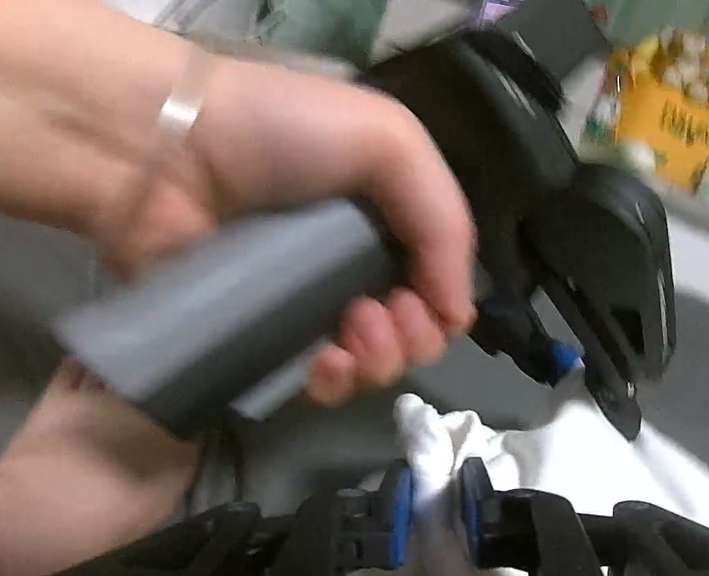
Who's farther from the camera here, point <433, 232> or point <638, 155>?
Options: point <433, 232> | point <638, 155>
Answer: point <638, 155>
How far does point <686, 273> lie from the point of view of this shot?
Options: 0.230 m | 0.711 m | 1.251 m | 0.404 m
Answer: 0.711 m
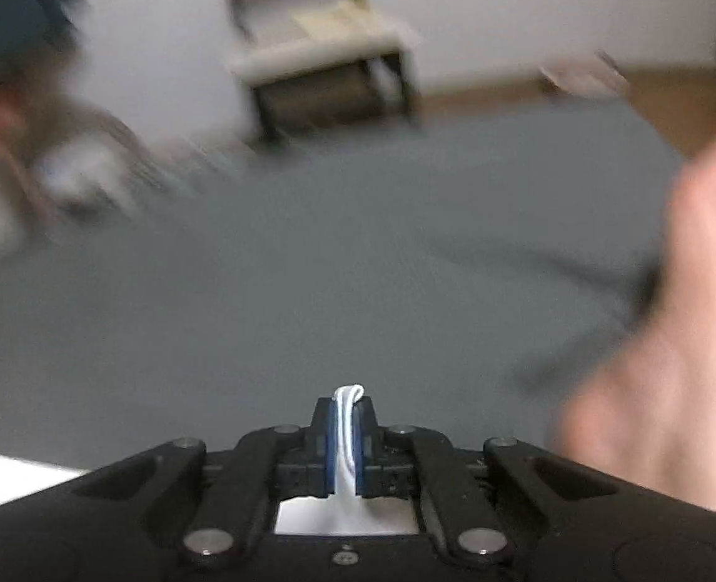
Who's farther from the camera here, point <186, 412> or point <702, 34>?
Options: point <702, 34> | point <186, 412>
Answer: point <702, 34>
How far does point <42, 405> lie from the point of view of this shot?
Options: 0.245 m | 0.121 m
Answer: 0.245 m
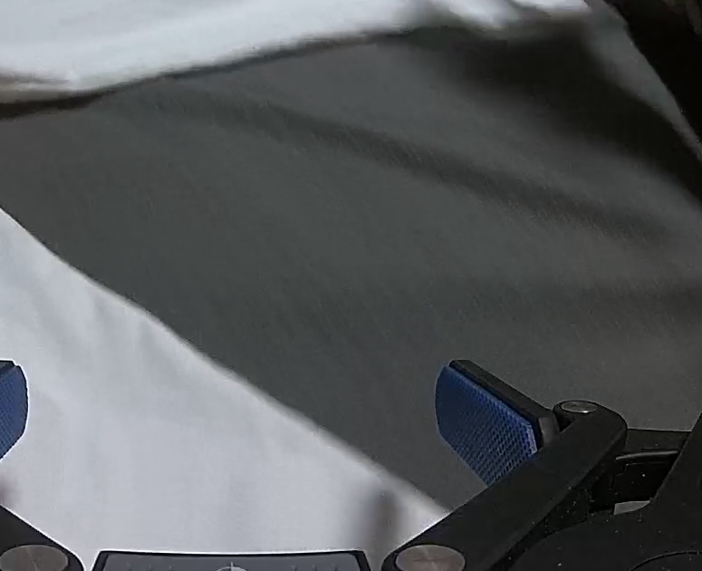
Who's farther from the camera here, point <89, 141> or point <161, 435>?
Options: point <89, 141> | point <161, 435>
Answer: point <89, 141>
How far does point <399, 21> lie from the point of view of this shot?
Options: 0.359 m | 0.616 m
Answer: 0.359 m
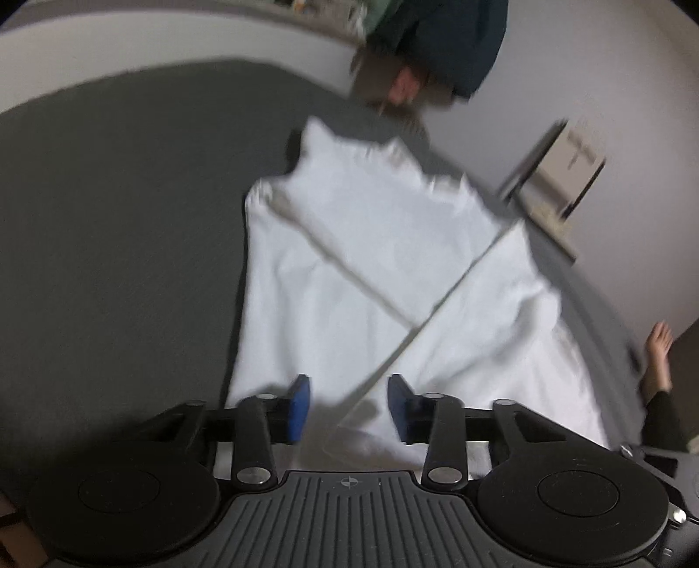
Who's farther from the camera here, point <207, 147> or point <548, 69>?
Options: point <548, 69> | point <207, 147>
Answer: point <548, 69>
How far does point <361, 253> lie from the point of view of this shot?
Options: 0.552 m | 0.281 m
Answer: 0.281 m
